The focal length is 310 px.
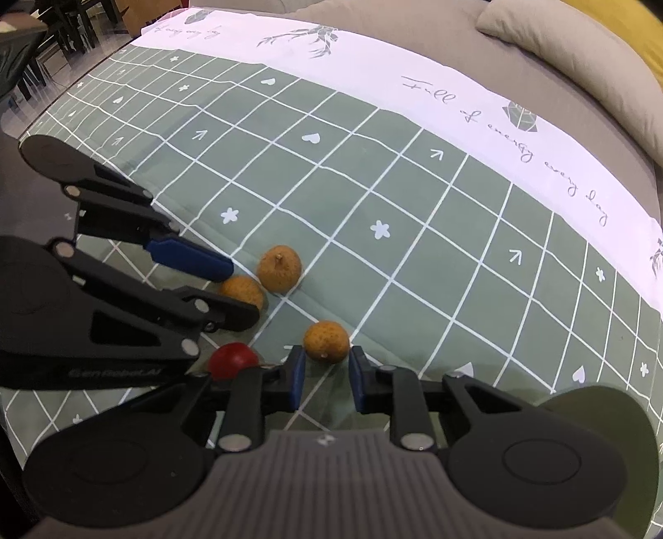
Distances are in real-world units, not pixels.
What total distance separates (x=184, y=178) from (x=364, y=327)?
18.1 centimetres

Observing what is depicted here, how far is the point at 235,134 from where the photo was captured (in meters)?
0.242

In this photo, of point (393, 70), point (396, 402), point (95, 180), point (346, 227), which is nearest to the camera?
point (396, 402)

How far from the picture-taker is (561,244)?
0.205 meters

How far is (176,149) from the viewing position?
237mm

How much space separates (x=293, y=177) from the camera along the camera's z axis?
8.75 inches

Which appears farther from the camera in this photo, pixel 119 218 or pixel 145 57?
pixel 145 57

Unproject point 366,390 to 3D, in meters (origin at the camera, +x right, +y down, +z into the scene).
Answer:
(0.013, 0.036, 0.098)

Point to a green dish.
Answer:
(596, 418)

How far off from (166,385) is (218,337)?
96 millimetres

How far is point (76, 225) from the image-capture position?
0.282 feet

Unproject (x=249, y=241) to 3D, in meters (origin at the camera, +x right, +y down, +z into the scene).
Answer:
(-0.052, -0.025, 0.202)

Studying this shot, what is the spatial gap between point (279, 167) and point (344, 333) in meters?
0.144

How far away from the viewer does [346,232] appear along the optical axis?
0.205 m

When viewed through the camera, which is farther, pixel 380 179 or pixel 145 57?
pixel 145 57

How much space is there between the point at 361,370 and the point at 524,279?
0.159 metres

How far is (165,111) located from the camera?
261 millimetres

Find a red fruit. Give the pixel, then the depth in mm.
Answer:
(231,360), 156 mm

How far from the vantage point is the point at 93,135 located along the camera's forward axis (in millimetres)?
257
